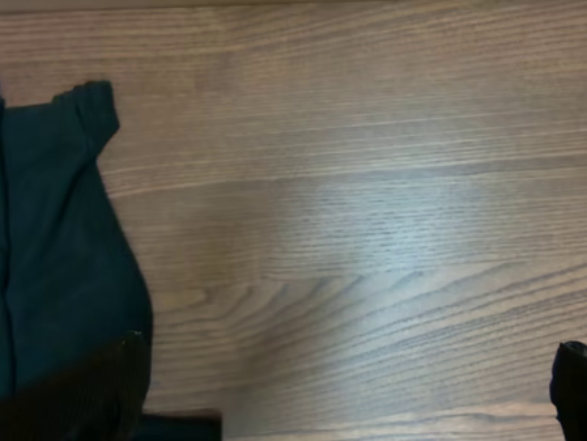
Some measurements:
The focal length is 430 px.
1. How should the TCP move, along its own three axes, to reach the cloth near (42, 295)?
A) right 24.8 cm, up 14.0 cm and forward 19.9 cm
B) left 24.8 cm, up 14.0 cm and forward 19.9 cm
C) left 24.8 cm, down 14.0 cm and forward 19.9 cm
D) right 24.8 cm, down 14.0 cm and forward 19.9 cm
C) left 24.8 cm, down 14.0 cm and forward 19.9 cm
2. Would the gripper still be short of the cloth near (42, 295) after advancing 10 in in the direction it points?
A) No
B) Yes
A) No
